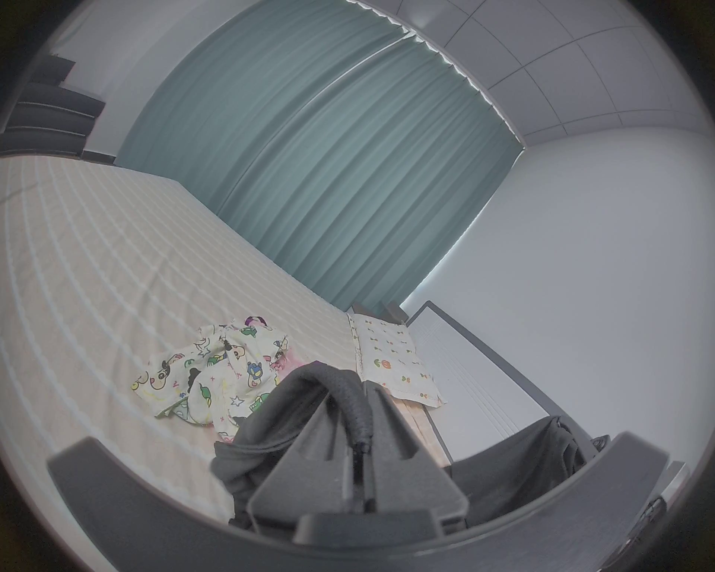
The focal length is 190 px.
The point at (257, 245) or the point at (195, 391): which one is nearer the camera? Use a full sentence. In the depth comparison of the point at (257, 245) and the point at (195, 391), the closer one is the point at (195, 391).
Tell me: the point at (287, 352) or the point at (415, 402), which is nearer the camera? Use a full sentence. Between the point at (287, 352) and the point at (415, 402), the one that comes first in depth is the point at (287, 352).
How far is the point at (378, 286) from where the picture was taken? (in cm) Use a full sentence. From the lens, the point at (378, 286) is about 167.5 cm away.
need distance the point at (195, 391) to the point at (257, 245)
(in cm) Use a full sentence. The direct distance between the point at (195, 391) and the point at (257, 245) works out to 139.7 cm.
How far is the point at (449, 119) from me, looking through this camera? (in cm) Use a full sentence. The range from the camera to the point at (449, 119) is 128.5 cm.
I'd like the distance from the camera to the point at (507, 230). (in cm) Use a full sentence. From the lens, the point at (507, 230) is about 112.4 cm away.
